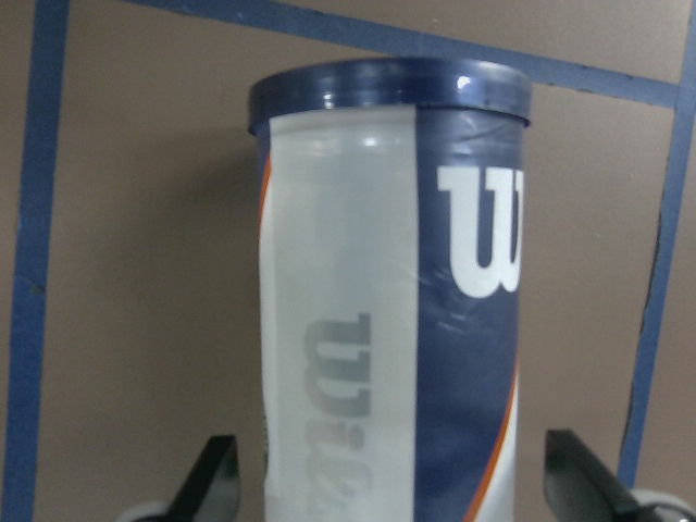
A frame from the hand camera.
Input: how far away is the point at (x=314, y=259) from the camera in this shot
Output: I'd say 4.8 in.
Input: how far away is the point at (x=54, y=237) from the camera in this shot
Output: I'd say 6.6 in.
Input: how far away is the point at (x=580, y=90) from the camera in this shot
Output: I'd say 7.9 in.
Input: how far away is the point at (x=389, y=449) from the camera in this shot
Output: I'd say 4.8 in.
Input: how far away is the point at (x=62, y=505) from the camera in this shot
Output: I'd say 6.9 in.
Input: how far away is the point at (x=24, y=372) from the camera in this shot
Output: I'd say 6.7 in.
